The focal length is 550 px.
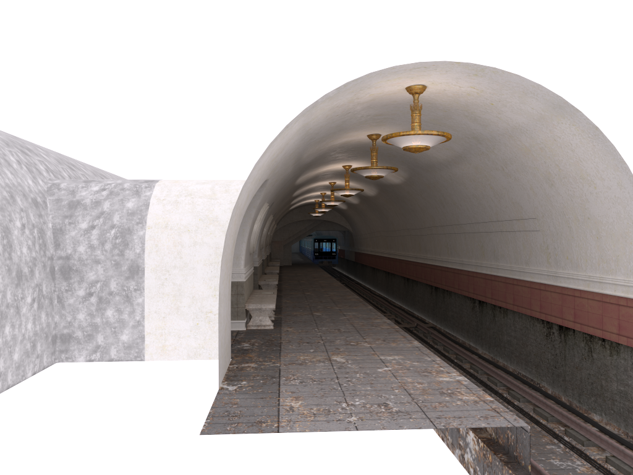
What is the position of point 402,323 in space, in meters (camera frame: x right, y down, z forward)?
(2.88, 2.90, 18.46)

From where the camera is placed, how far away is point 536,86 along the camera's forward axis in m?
6.98

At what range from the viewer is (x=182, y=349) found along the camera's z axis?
8220 millimetres

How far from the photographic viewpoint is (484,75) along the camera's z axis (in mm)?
7193

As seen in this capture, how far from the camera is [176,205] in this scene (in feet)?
28.0

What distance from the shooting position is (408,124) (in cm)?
1041

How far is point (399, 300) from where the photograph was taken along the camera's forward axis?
2313cm

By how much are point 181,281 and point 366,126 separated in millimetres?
4746

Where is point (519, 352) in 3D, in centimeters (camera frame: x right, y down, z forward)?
(423, 239, 1143)

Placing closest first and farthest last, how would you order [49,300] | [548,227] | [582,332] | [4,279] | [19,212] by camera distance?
[4,279], [19,212], [49,300], [582,332], [548,227]

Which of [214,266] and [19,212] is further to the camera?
[214,266]

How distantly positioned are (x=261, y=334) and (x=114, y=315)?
3093mm

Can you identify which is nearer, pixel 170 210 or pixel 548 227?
pixel 170 210

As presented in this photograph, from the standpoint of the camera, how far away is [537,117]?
7.76m

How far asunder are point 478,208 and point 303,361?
21.3ft

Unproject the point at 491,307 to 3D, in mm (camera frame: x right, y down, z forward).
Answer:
(4138, 1642, 12944)

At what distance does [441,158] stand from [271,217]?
301 inches

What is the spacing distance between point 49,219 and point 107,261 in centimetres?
110

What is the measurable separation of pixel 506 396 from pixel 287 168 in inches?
236

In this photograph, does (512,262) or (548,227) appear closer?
(548,227)

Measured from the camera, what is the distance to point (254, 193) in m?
8.55

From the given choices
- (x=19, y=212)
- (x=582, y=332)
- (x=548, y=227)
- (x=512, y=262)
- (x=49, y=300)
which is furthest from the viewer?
(x=512, y=262)

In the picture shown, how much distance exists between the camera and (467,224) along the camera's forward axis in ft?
45.4
